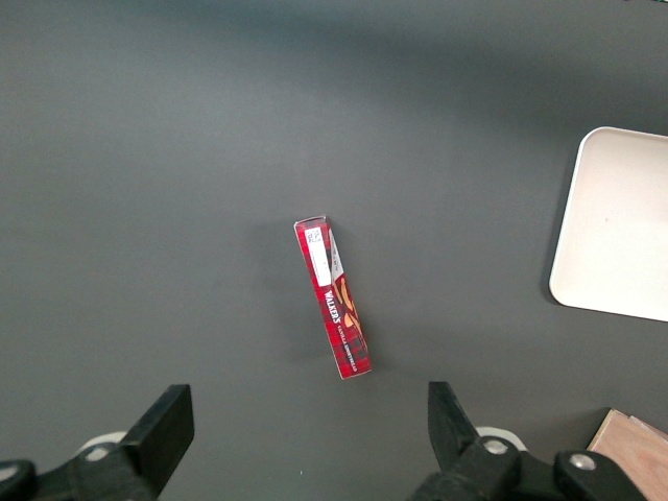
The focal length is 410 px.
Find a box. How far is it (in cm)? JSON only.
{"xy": [334, 297], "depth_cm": 51.6}
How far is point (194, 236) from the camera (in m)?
0.605
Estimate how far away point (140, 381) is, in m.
0.633
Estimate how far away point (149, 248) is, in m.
0.608
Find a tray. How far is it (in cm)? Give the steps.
Location: (621, 231)
Opposite edges: (606, 311), (633, 132)
Apparent span = √((633 - 606)² + (311 - 132)²) = 181 px
True span ≈ 26.7 cm
Distance from the camera = focal length × true span / apparent span = 410 × 26.7 / 181 = 60.5 cm
